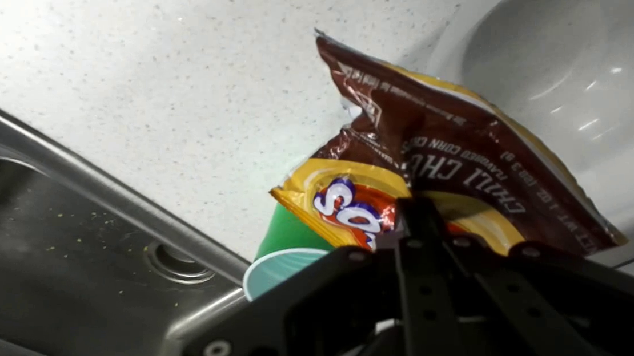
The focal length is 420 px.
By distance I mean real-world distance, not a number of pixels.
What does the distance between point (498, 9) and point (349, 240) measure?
0.698 ft

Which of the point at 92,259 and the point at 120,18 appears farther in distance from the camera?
the point at 92,259

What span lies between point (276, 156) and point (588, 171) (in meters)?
0.273

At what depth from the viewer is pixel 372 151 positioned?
0.162 metres

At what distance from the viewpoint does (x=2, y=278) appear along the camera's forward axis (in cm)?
60.5

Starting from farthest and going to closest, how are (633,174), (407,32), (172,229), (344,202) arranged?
(172,229)
(633,174)
(407,32)
(344,202)

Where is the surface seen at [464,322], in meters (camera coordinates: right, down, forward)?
(0.034, 0.034, 0.095)

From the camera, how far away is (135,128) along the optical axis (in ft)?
1.227

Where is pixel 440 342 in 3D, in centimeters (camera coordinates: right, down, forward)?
(2.3, 3.1, 7.8)

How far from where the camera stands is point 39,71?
343mm

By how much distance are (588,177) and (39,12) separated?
451 mm

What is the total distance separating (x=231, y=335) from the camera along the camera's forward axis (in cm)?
9.1

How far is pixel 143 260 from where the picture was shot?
0.604 m

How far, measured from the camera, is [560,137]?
1.097 feet

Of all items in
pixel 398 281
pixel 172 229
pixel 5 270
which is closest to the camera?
pixel 398 281

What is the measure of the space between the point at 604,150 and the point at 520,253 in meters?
0.280

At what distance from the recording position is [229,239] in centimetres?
45.5

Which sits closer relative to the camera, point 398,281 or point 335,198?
point 398,281

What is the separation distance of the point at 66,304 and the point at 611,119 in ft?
2.385

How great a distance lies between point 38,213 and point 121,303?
7.93 inches

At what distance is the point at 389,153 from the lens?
0.506 feet

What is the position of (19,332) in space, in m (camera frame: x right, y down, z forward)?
(-0.417, 0.217, 0.607)

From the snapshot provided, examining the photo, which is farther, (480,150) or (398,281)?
(480,150)
